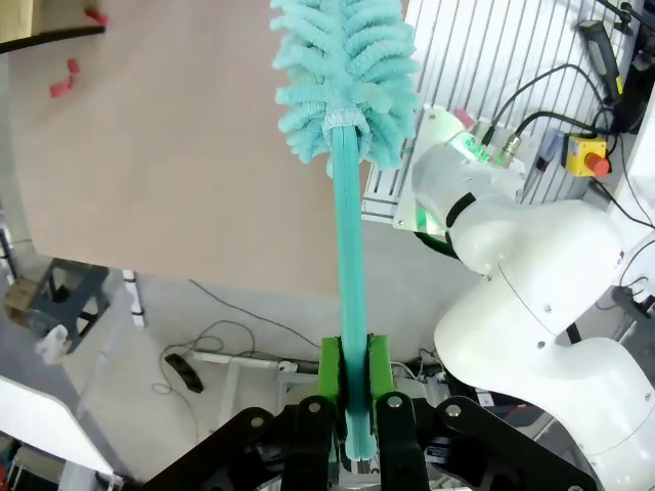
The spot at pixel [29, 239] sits 157.5 centimetres from the camera.
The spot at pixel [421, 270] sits 166.8 centimetres from the camera.
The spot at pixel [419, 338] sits 191.6 centimetres from the camera.
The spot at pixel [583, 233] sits 30.8 centimetres from the camera.
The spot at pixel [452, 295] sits 175.6 centimetres from the camera.
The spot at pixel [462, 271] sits 168.0 centimetres from the camera.
